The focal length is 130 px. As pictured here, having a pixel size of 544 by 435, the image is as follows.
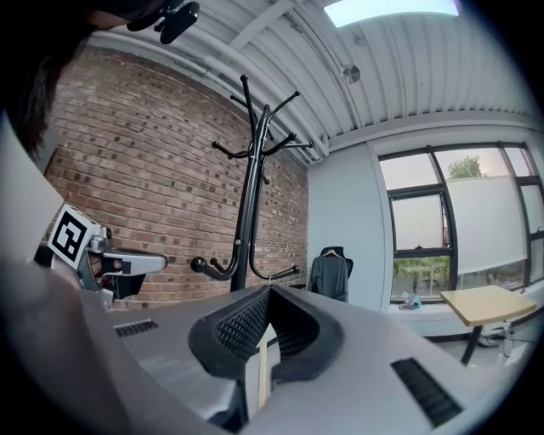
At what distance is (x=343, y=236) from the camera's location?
5.176 feet

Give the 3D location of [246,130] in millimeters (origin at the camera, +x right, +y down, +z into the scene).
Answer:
(-277, -940, 1176)

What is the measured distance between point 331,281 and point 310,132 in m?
1.839

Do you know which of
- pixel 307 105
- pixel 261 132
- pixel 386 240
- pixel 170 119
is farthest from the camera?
pixel 307 105

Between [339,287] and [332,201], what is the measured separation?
116.6cm

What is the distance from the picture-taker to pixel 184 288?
0.680 meters

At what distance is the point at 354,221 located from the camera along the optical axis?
1533mm

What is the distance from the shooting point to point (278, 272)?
1.373 meters

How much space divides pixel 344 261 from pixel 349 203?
80.5 cm

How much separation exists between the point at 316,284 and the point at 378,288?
775 millimetres

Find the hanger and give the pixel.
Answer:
(262,375)

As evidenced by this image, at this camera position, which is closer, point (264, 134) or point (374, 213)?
point (264, 134)

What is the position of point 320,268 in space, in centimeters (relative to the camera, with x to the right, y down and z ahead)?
(61.2, 63.6, 153.2)

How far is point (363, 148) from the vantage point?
1.586 m

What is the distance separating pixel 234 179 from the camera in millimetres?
1042

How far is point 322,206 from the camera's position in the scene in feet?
6.140

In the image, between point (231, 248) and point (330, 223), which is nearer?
point (231, 248)

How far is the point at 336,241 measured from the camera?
1632 millimetres
